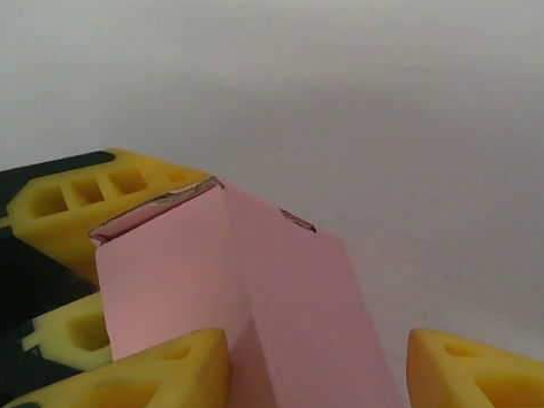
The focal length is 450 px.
Figure out whether the point at (211,136) or the point at (29,231) is nearer the camera. point at (29,231)
Quick check: how far is the point at (211,136) from the point at (98,339) in centimetres? 13
Find how much deeper the point at (98,339) is than the point at (272,383) in this image. (Unit: centimetres) 4
i need the depth for the point at (93,197)
(Unit: centimetres) 15
